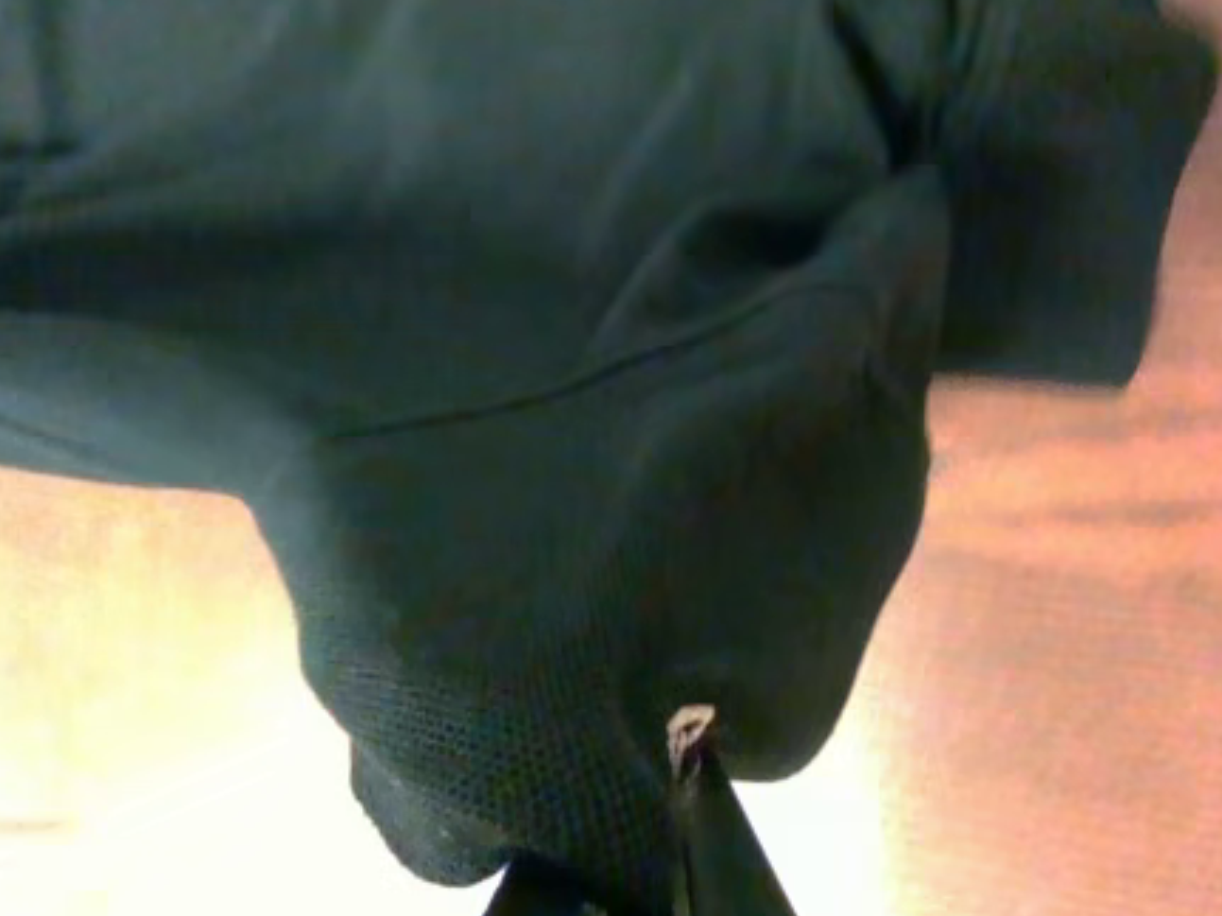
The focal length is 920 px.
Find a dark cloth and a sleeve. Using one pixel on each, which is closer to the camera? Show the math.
Dark cloth: at (491, 270), depth ≈ 31.1 cm
Sleeve: at (1070, 123), depth ≈ 25.7 cm
Depths: 25.7 < 31.1
Closer: sleeve
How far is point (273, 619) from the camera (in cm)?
34.6
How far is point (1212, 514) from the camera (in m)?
0.256
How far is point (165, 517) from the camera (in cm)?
36.0
